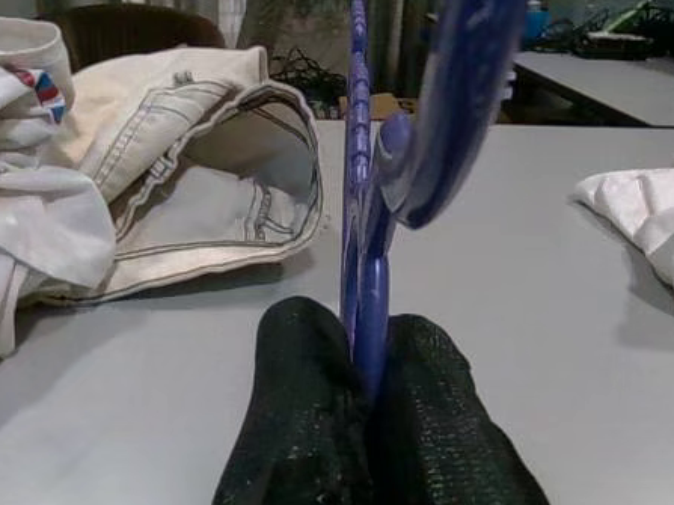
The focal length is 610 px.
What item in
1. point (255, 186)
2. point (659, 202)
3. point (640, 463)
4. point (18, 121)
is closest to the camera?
point (640, 463)

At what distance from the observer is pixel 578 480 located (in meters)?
0.253

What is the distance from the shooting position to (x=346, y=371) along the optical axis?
75 mm

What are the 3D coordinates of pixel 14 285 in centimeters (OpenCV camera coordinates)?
(-15.8, 1.6, 29.1)

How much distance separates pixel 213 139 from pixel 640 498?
333mm

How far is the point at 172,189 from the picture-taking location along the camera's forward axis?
402 mm

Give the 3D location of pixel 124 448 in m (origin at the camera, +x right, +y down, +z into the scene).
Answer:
(-0.091, 0.084, 0.253)

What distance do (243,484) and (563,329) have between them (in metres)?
0.330

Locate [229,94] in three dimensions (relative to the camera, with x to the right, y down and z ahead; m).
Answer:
(-0.071, -0.104, 0.406)

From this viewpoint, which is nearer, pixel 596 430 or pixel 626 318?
pixel 596 430

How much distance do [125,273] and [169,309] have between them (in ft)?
0.114

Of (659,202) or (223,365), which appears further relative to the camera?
(659,202)

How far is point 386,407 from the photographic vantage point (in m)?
0.076

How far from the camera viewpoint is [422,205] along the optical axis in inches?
2.48

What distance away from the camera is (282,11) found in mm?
1322

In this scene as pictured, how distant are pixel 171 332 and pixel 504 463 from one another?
29.2 cm

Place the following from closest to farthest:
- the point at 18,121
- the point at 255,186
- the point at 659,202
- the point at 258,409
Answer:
the point at 258,409 < the point at 18,121 < the point at 255,186 < the point at 659,202

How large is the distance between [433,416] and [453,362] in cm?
1.3

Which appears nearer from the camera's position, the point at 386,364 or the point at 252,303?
the point at 386,364

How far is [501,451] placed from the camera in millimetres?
66

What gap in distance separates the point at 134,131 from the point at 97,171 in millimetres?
37

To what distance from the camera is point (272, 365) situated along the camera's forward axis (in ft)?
0.250

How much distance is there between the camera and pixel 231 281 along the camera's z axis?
0.390m
